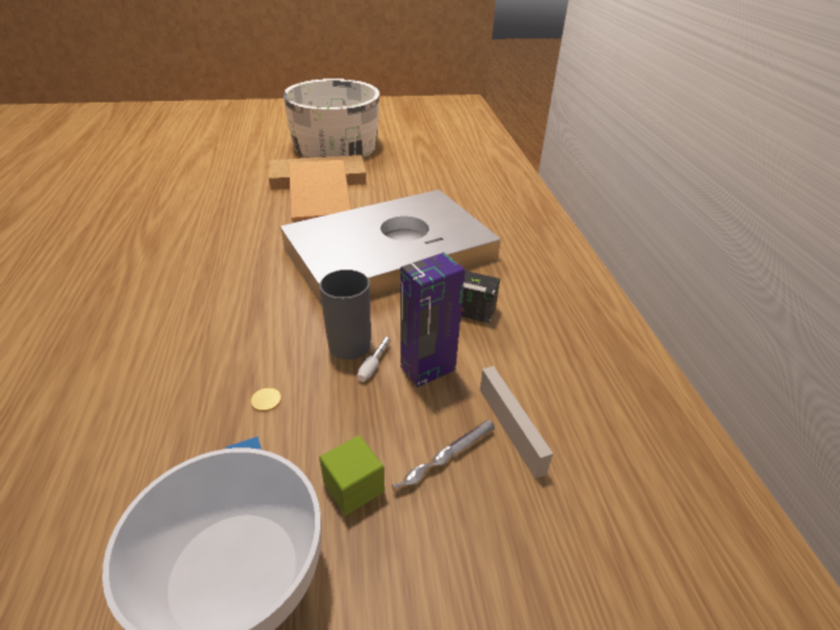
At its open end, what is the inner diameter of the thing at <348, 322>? 38 millimeters
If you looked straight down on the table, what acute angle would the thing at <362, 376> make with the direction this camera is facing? 21°
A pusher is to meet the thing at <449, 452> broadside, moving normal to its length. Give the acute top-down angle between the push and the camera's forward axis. 39°
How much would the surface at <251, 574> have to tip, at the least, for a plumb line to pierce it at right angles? 0°
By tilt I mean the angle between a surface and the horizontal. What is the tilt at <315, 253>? 0°
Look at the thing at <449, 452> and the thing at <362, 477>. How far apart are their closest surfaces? 5 millimeters
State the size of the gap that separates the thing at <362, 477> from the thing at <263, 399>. 80 millimeters
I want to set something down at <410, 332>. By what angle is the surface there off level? 90°
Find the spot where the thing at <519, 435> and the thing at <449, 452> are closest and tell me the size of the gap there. 9 millimeters
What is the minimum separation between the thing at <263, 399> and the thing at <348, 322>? 58 millimeters
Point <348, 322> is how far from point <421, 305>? 78 millimeters
